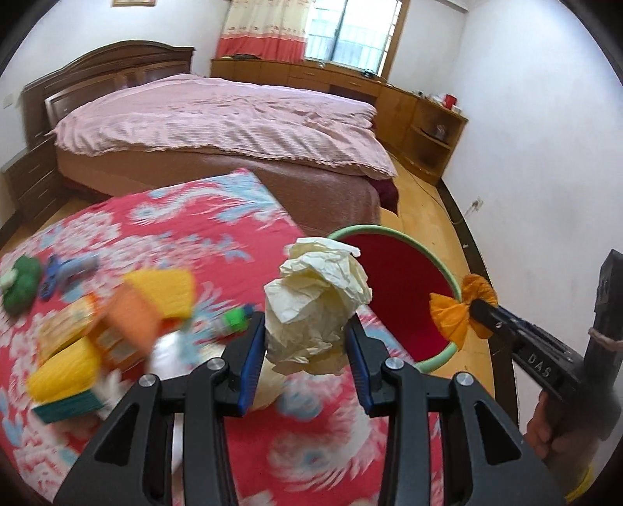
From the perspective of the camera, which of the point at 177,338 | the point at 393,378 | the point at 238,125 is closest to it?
the point at 393,378

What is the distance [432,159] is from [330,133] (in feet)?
6.443

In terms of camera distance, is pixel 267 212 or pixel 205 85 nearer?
pixel 267 212

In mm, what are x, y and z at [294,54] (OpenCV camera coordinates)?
(-190, -2646, 2283)

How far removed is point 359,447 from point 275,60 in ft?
11.339

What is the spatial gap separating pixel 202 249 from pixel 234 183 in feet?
0.521

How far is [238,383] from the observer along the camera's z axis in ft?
0.231

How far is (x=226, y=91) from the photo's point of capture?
137.2 cm

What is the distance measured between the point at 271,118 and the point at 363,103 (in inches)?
50.89

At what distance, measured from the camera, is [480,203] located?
1324 millimetres

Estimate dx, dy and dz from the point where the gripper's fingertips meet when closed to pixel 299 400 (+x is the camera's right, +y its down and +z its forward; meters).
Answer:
(-0.007, 0.080, 0.037)

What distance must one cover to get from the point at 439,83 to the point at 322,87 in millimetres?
1553

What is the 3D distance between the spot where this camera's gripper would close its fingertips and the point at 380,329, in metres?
0.127

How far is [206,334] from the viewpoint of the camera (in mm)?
192

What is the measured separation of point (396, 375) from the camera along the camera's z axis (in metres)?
0.070

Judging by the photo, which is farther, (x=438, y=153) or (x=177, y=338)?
(x=438, y=153)

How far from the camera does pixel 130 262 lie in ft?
0.732

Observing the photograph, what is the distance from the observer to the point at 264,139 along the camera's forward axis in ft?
2.329

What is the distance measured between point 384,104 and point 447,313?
9.487ft

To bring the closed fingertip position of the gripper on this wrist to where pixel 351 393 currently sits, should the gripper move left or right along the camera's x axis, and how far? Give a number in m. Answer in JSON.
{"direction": "right", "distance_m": 0.036}

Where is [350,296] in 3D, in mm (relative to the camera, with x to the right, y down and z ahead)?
(18, 17, 105)

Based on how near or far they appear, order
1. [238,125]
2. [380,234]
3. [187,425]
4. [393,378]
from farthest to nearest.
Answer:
[238,125], [380,234], [393,378], [187,425]

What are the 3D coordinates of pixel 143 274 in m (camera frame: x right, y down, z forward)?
(-0.167, 0.017, 0.200)

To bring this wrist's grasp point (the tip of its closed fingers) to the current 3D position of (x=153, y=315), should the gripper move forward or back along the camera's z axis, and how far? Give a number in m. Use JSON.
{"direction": "forward", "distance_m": 0.024}

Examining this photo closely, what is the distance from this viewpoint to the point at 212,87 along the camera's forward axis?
1500 millimetres

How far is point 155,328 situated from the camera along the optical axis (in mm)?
150

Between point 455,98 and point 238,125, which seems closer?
point 238,125
